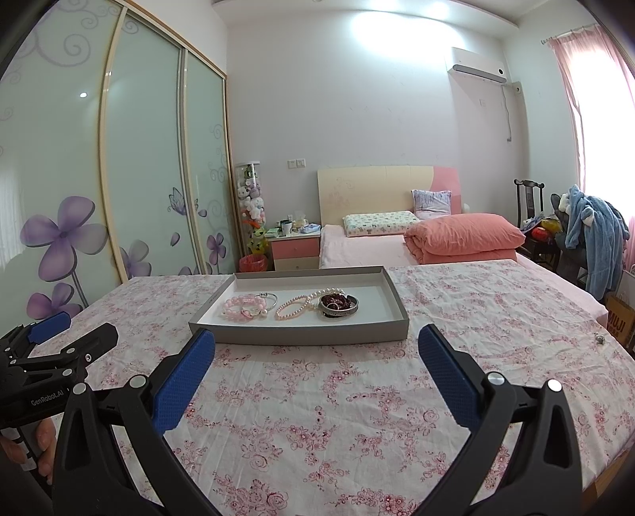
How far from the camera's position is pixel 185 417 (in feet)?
0.66

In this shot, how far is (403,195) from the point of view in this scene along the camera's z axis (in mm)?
2269

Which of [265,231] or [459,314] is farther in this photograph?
[265,231]

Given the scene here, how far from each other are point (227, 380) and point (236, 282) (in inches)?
11.18

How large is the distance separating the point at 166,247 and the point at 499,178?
3.33m

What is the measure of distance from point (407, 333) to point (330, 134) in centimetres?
231.4

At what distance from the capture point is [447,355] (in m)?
0.07

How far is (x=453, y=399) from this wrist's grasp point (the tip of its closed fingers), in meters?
0.08

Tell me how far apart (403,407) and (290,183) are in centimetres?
237.5

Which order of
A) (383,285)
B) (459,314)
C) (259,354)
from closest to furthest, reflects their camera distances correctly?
(259,354), (459,314), (383,285)

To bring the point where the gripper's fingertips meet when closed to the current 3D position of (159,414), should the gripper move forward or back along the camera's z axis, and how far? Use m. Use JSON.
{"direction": "back", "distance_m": 0.076}

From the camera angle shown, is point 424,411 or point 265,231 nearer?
point 424,411

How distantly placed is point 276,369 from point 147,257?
1.27 meters

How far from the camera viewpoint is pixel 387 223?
1.98m

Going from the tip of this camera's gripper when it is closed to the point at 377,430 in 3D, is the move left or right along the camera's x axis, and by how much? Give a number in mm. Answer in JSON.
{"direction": "right", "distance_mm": 56}

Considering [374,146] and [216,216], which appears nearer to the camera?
[216,216]

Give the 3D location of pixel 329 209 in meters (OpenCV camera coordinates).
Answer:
(0.117, -0.465, 2.353)

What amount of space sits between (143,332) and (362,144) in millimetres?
2380

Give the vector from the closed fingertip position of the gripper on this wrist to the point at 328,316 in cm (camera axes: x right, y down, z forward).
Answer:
(1.7, 5.9, 26.2)

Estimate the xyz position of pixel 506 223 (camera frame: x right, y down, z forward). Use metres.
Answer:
(1.152, -0.207, 1.157)

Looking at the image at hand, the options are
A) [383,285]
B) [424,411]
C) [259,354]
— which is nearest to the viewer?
[424,411]

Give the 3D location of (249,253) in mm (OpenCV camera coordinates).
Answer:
(-715, -45, 2512)

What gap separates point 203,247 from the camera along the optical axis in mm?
1782

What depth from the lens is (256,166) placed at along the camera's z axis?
225.7cm

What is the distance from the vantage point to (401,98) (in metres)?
2.03

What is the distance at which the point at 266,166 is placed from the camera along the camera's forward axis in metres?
2.33

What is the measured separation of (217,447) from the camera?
0.17 m
